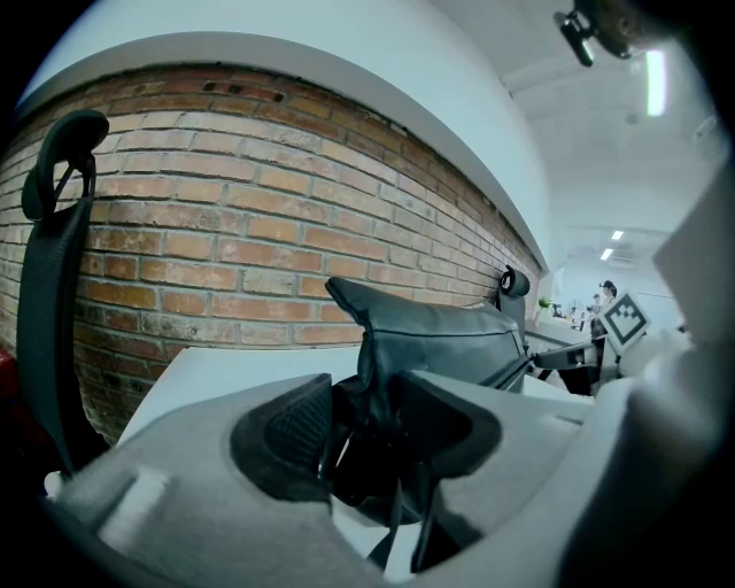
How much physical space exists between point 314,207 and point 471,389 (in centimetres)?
42.3

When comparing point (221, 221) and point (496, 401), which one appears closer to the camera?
point (496, 401)

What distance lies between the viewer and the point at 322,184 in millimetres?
368

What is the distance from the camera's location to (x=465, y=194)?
2.103ft

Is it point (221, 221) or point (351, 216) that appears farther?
point (351, 216)

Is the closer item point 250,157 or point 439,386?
point 439,386

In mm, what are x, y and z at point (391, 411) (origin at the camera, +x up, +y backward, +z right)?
(-73, -92, 15)

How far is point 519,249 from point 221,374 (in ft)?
5.89

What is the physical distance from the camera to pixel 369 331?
10.2cm

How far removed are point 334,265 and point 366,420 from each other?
36.4 centimetres

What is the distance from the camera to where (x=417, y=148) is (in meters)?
0.48

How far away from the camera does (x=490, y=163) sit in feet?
1.58

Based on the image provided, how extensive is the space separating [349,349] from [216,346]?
1.085 ft

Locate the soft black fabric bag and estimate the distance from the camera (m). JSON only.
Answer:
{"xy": [443, 332], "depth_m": 0.128}

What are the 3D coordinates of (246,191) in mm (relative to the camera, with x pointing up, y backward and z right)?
(211, -292, -253)

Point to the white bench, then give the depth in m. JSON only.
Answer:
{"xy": [218, 373], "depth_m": 0.253}

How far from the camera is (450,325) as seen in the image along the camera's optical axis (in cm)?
13.5

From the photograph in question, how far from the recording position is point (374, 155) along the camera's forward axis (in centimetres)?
41.8

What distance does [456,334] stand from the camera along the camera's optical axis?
0.439ft
